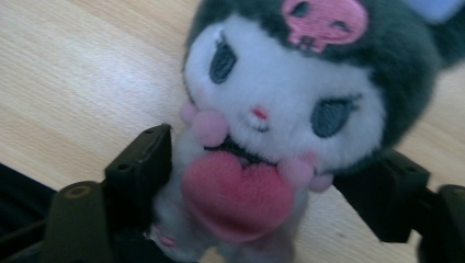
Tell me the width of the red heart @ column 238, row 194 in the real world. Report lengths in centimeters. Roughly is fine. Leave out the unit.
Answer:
2
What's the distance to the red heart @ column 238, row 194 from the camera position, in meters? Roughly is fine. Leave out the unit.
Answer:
0.05
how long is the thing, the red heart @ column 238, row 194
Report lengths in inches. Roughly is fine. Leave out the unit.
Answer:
1
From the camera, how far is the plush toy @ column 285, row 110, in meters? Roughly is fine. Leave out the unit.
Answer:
0.05
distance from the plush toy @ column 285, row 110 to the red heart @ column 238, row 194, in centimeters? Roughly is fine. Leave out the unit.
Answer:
2
